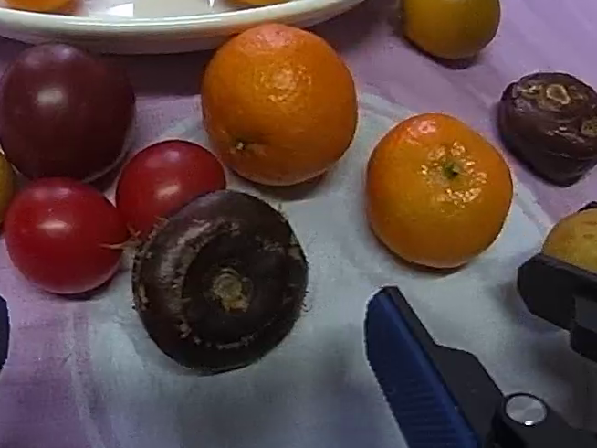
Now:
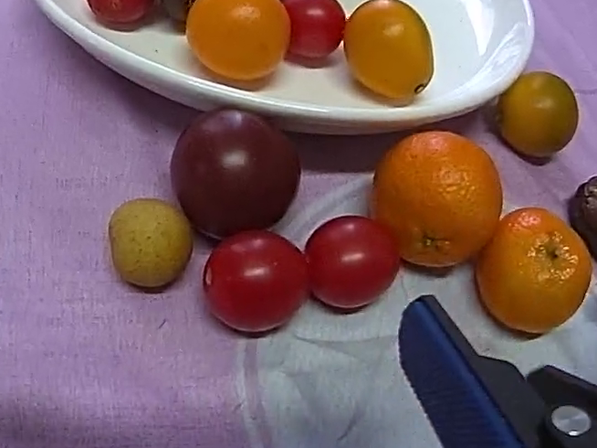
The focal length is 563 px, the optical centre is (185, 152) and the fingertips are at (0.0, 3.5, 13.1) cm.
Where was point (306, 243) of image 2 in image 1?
[121, 176]
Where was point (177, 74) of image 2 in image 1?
[10, 12]
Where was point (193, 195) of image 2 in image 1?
[8, 136]
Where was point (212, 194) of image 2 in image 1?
[26, 134]
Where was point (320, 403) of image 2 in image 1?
[154, 357]
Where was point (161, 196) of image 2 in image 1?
out of view
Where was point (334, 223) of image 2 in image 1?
[152, 150]
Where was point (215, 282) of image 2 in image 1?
[14, 229]
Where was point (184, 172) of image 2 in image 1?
[2, 113]
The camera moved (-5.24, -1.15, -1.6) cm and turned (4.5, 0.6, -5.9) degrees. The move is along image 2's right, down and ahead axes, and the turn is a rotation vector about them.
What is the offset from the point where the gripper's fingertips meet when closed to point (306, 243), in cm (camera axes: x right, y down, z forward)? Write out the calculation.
Same point in image 1: (121, 176)
Lens distortion: small
Without the rotation = (121, 176) rotated by (-4.5, -0.6, 5.9) degrees = (110, 213)
Disparity in x = 110 − 306 = -196 px
Pixels from centre = 110 − 185 = -75 px
Depth = (focal length × move right − pixels from centre × move ahead) ÷ disparity = (563 × (-5.24) − (-75) × (-1.6)) ÷ (-196) = (-2950.12 − 120) ÷ (-196) = -3070.12 ÷ (-196) = 15.7 cm
Right of the camera = (x − centre x) × depth ÷ focal length = (306 − 185) × 15.7 ÷ 563 = 3.4 cm
Down from the camera = (y − centre y) × depth ÷ focal length = (243 − 152) × 15.7 ÷ 563 = 2.5 cm
From the fingertips = (right, down, depth) − fingertips = (3.4, 2.5, 15.7) − (0.0, 3.5, 13.1) = (3.4, -1.0, 2.6) cm
Would closing now pinch that exact spot? no
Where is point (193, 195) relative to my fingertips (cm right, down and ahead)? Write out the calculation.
Same point in image 1: (8, 136)
Lens distortion: small
Without the rotation = (8, 136) rotated by (-4.5, -0.6, 5.9) degrees = (2, 162)
Disparity in x = 2 − 193 = -191 px
Pixels from centre = 2 − 185 = -183 px
Depth = (focal length × move right − pixels from centre × move ahead) ÷ disparity = (563 × (-5.24) − (-183) × (-1.6)) ÷ (-191) = (-2950.12 − 292.8) ÷ (-191) = -3242.92 ÷ (-191) = 17.0 cm
Right of the camera = (x − centre x) × depth ÷ focal length = (193 − 185) × 17.0 ÷ 563 = 0.2 cm
Down from the camera = (y − centre y) × depth ÷ focal length = (195 − 152) × 17.0 ÷ 563 = 1.3 cm
From the fingertips = (right, down, depth) − fingertips = (0.2, 1.3, 17.0) − (0.0, 3.5, 13.1) = (0.2, -2.2, 3.9) cm
Would closing now pinch that exact spot? no
